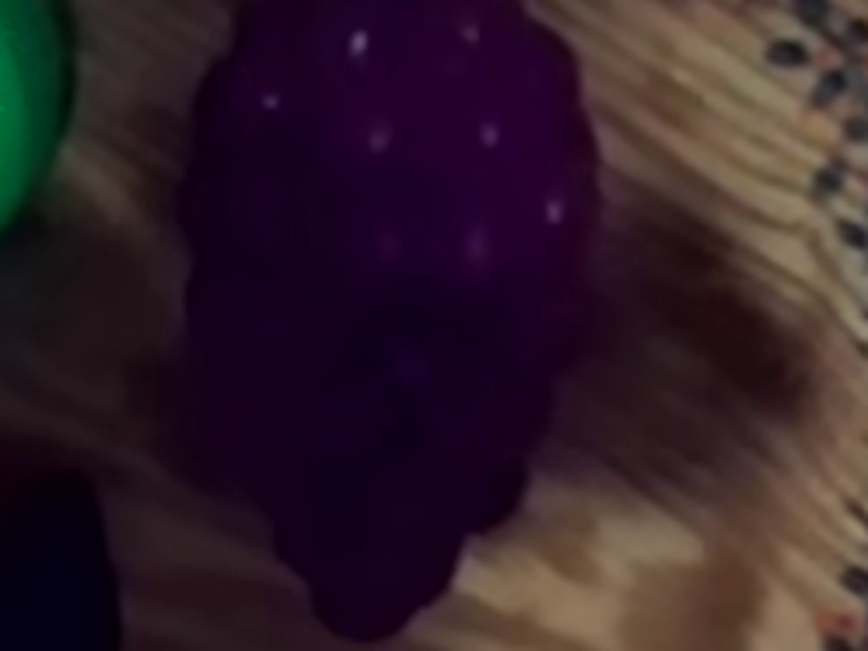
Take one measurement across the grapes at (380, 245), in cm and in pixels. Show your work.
Real span ≈ 6.3 cm
Endpoints: (188, 169), (582, 325)
Span in pixels = √((582 − 188)² + (325 − 169)²) = 424 px
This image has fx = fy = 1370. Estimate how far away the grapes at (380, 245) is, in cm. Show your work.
Depth = focal length × real span ÷ span in pixels = 1370 × 6.3 ÷ 424 = 20.4 cm
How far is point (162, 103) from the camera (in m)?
0.232
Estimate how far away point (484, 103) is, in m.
0.189
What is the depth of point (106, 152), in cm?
23.2
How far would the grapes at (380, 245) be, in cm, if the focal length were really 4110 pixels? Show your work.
Depth = focal length × real span ÷ span in pixels = 4110 × 6.3 ÷ 424 = 61.1 cm
